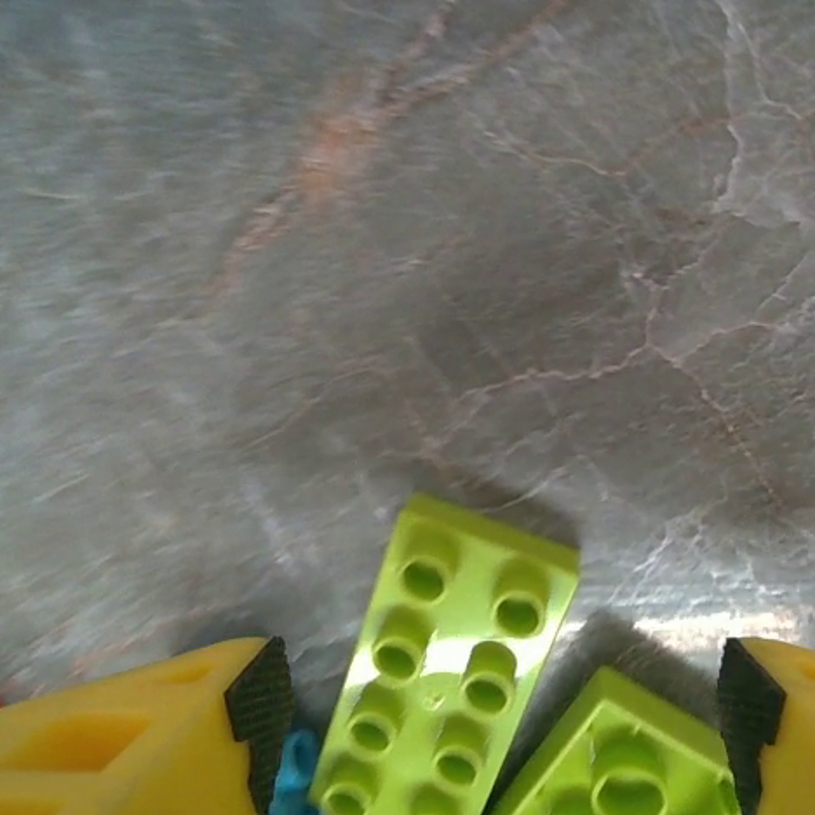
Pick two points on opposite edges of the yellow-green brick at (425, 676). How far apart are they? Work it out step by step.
Physical size ~ 3.1 cm
Endpoints: (354, 651), (525, 712)
Size in the image = sqrt((525 - 354)**2 + (712 - 651)**2) = 182 px
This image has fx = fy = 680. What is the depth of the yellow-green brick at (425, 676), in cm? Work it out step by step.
Depth = focal length * physical size / size in the image = 680 * 3.1 / 182 = 11.6 cm
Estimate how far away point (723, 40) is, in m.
0.098
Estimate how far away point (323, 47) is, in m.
0.105
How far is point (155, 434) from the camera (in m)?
0.124
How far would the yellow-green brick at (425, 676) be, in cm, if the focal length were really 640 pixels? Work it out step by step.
Depth = focal length * physical size / size in the image = 640 * 3.1 / 182 = 10.9 cm
